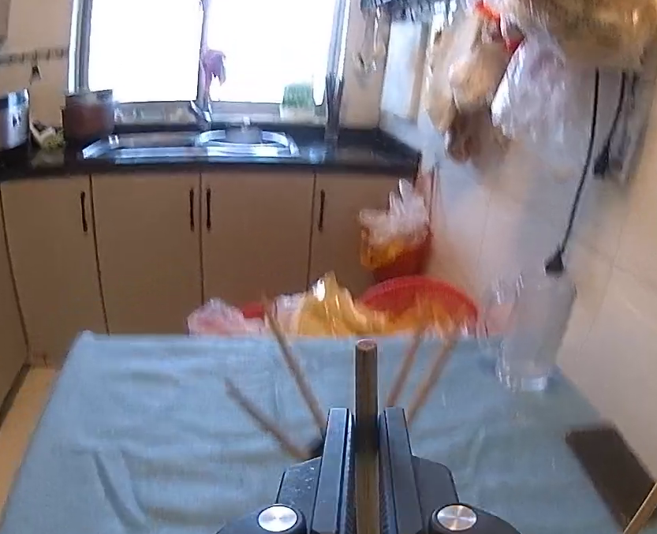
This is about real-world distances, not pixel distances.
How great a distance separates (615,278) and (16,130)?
173.7cm

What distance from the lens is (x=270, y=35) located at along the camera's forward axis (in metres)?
1.905

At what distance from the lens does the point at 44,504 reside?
36.3cm

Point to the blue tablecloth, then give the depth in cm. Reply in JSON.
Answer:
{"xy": [151, 442], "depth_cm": 46.7}

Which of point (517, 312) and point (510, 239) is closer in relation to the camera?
point (517, 312)

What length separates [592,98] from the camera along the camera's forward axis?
0.698m

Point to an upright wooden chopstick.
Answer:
[369, 513]

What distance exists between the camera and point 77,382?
1.770 ft

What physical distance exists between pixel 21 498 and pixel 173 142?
1508 mm

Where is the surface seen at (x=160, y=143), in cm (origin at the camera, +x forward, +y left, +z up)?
(166.2, 61.6, 45.2)

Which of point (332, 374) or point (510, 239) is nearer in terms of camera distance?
point (332, 374)

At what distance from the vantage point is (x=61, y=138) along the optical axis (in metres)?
1.682

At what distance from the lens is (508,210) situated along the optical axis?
102.4 centimetres

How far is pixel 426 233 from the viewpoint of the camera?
1.429 metres

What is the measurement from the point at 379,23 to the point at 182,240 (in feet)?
3.614

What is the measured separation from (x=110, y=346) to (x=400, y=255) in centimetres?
96.1

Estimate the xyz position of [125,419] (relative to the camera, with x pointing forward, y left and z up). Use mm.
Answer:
(494, 232, -167)

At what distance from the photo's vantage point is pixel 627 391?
63.8 cm

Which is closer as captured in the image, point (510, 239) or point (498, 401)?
point (498, 401)
